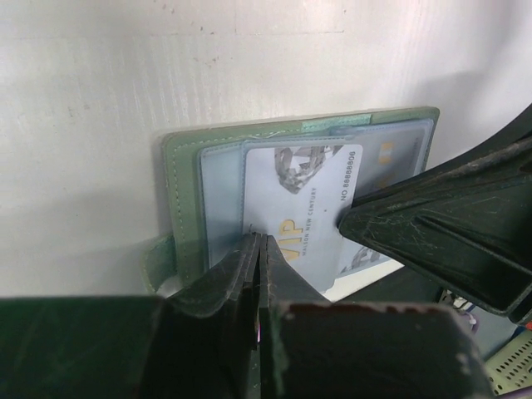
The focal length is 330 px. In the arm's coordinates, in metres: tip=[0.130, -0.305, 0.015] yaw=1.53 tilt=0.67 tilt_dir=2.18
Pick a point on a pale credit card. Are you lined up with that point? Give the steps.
Pale credit card: pixel (298, 187)
Spot straight below the gripper: (252, 230)
Error right in the picture ≈ 0.019 m
Error up in the picture ≈ 0.021 m
Picture right, in the arm's axes = (cos(yaw), sin(yaw)) = (cos(1.53), sin(1.53)) = (0.041, 0.999)
Picture up, in the arm's axes = (-sin(yaw), cos(yaw)) = (-0.999, 0.041)
Move = error right × picture right + error up × picture up = 0.019 × (0.041, 0.999) + 0.021 × (-0.999, 0.041) = (-0.020, 0.020) m
Target = tip + move = (0.130, -0.305) + (-0.020, 0.020) = (0.110, -0.285) m
Length of the move = √((-0.020)² + 0.020²) = 0.028 m
Lined up (within 0.02 m)? 0.028 ≥ 0.02, so no
